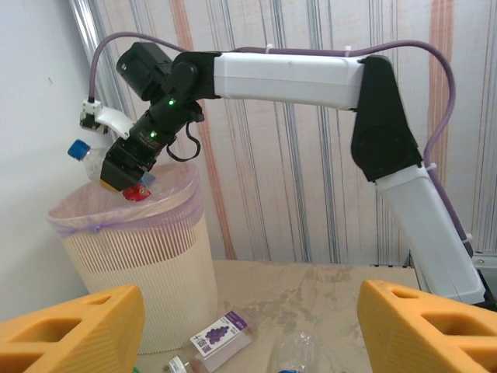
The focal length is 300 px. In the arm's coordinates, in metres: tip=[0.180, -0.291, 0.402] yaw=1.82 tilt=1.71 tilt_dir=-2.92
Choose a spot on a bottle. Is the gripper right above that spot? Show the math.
Bottle: at (296, 351)
Where the gripper would land: below the picture
Offset right in the picture ≈ 0.017 m
Offset up in the picture ≈ 0.272 m
Picture right, in the arm's axes = (cos(yaw), sin(yaw)) = (cos(1.82), sin(1.82)) = (-0.247, 0.969)
Picture up, in the arm's axes = (-sin(yaw), cos(yaw)) = (-0.969, -0.247)
Move = offset right × picture right + offset up × picture up = 0.017 × (-0.247, 0.969) + 0.272 × (-0.969, -0.247) = (-0.268, -0.051) m
Goal = tip + move = (0.180, -0.291) + (-0.268, -0.051) = (-0.088, -0.342) m
Length of the move = √((-0.268)² + (-0.051)²) = 0.273 m
Lined up (within 0.02 m)? 0.273 ≥ 0.02, so no
